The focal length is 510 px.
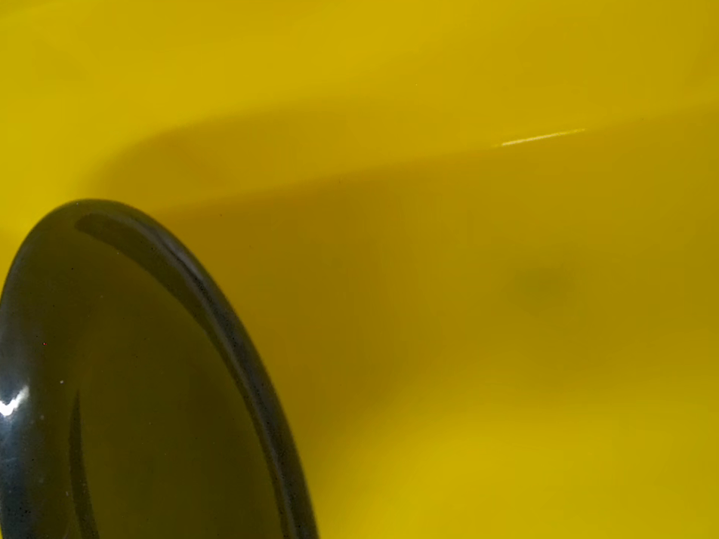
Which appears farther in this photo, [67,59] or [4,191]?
[4,191]

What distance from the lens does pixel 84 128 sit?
0.139 meters

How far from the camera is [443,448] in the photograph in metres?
0.156

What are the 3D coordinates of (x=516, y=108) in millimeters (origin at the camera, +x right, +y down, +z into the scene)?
(44, -43, 153)

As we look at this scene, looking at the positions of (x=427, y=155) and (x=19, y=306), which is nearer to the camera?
(x=19, y=306)

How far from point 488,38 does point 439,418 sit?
10.0cm

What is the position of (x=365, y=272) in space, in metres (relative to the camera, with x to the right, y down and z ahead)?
(0.001, 0.001, 0.172)

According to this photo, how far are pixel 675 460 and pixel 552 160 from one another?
89 millimetres

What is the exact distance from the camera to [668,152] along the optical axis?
0.537 feet

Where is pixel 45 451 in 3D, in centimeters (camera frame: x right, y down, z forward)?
(-9.2, 5.0, 13.9)

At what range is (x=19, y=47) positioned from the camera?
0.368 feet

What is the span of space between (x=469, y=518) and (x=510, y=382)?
0.040 meters

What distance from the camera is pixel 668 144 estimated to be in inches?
6.45

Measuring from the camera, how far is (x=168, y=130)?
143mm

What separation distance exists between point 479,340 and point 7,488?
147 mm

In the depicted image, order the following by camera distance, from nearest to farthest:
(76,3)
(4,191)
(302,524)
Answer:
(302,524) → (76,3) → (4,191)

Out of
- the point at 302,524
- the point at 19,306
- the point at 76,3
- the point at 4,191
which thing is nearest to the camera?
the point at 302,524

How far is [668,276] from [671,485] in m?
0.055

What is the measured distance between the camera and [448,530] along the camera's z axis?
0.495 feet

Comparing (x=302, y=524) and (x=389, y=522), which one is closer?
(x=302, y=524)

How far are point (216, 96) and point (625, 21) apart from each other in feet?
0.325

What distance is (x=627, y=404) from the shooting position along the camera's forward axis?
0.497 feet

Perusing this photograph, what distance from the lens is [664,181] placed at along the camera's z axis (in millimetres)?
163
